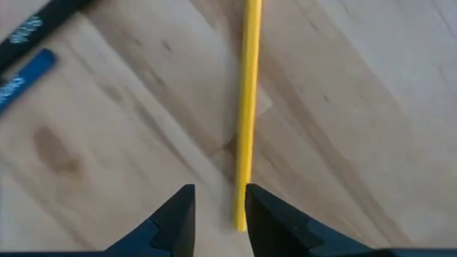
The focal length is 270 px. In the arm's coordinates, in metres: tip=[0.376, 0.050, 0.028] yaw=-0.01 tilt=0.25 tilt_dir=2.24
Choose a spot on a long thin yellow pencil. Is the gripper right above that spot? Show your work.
Long thin yellow pencil: pixel (245, 170)
Going straight down, the gripper lands at: (227, 173)
Offset right in the picture ≈ 0.009 m
Offset up in the picture ≈ 0.003 m
Picture right, in the arm's axes = (cos(yaw), sin(yaw)) = (cos(-0.01), sin(-0.01)) = (1.000, -0.010)
Picture up, in the arm's axes = (-sin(yaw), cos(yaw)) = (0.010, 1.000)
Move = offset right · picture right + offset up · picture up = 0.009 · (1.000, -0.010) + 0.003 · (0.010, 1.000) = (0.009, 0.003) m
Target = tip + move = (0.376, 0.050) + (0.009, 0.003) = (0.385, 0.053) m
Length of the move = √(0.009² + 0.003²) = 0.009 m
Lined up (within 0.02 m)? 0.009 < 0.02, so yes
